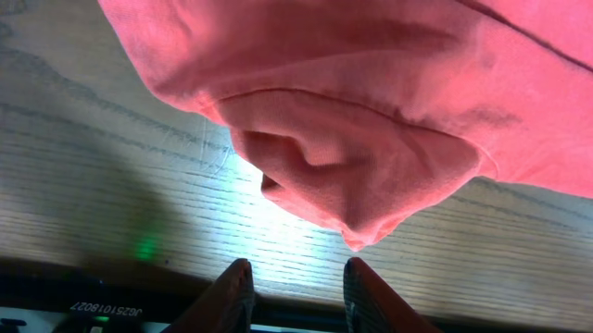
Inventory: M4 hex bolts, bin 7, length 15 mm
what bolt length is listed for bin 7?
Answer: The listed length is 15 mm.
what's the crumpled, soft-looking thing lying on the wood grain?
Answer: It's a piece of cloth.
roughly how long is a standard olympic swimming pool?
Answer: An Olympic pool is 50 metres long.
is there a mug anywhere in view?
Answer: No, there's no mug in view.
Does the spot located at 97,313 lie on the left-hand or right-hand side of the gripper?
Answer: Left
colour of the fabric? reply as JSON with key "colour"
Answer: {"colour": "pinkish red"}
